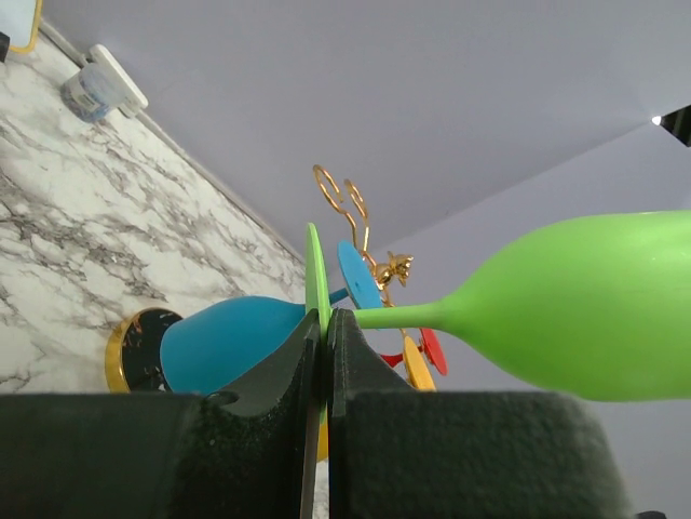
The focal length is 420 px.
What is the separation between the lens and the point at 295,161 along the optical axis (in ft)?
2.94

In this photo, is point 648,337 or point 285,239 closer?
point 648,337

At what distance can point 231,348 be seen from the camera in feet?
1.05

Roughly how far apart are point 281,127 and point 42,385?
0.60 m

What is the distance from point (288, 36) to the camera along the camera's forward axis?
687mm

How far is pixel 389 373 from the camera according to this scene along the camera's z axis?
8.8 centimetres

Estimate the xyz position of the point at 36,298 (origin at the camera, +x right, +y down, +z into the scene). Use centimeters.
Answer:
(-30.5, 3.3, 40.7)

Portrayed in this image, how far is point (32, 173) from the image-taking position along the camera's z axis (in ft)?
1.53

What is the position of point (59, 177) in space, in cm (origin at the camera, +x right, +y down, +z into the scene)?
(-34.4, -10.4, 49.7)

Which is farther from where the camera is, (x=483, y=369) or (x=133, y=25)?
(x=483, y=369)

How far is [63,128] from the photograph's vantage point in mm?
536

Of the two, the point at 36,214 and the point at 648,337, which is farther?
the point at 36,214

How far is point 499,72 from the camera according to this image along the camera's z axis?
32.19 inches

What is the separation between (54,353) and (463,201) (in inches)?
37.54

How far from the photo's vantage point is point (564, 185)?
1.03m

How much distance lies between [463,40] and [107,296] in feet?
2.31

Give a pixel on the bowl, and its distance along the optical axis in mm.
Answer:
(587, 308), 147 mm

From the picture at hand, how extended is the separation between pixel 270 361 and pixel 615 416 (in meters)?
0.87
